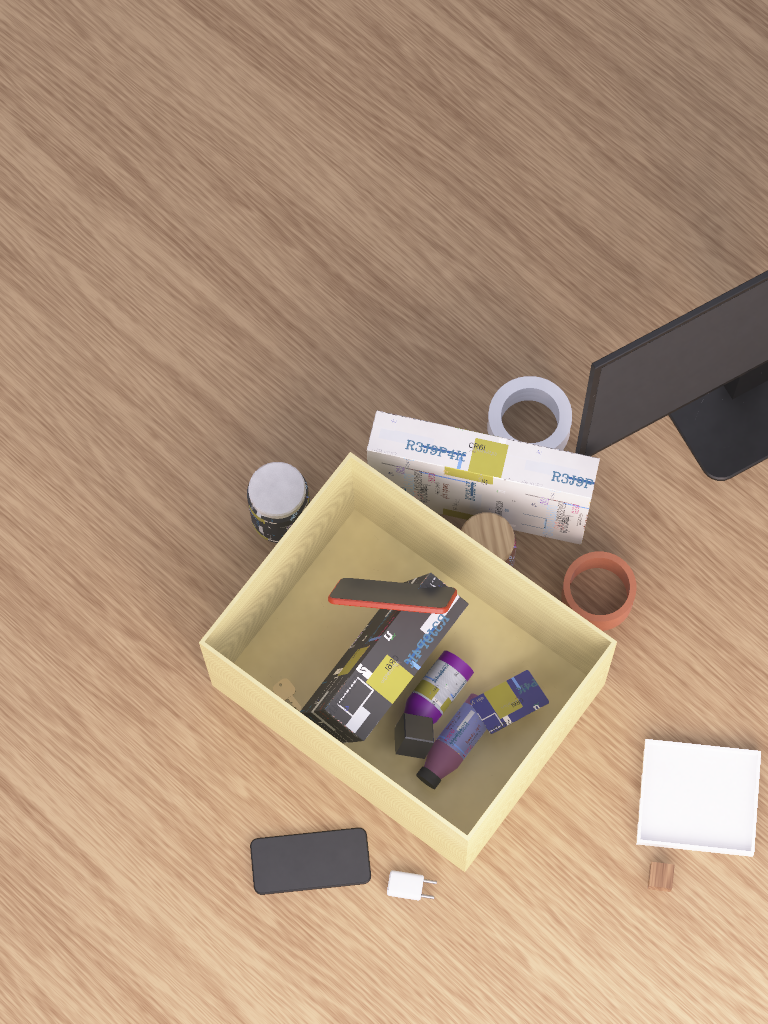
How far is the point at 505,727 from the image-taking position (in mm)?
3345

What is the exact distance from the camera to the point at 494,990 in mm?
3250

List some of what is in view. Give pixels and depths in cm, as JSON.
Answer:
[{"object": "tray", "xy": [698, 797], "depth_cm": 331.6}, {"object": "block", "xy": [660, 876], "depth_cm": 326.4}]

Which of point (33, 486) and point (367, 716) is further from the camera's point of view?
point (33, 486)

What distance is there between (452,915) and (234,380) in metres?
0.762

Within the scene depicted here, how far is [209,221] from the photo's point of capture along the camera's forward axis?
355.8 cm

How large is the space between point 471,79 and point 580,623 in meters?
0.859

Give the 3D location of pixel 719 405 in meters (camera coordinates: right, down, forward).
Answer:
(0.440, -0.140, 3.462)

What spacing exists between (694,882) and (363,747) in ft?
1.466

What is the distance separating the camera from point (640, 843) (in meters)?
3.294

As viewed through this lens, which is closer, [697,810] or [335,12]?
[697,810]

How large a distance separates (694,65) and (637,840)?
1.079 metres

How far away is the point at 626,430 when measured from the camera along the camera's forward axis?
3.288 meters

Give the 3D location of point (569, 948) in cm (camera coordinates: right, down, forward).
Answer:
(22.9, 54.0, 326.5)

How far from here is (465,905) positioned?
3.282m

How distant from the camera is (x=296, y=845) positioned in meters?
3.298

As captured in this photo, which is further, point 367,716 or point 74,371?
point 74,371

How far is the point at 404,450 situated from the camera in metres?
3.248
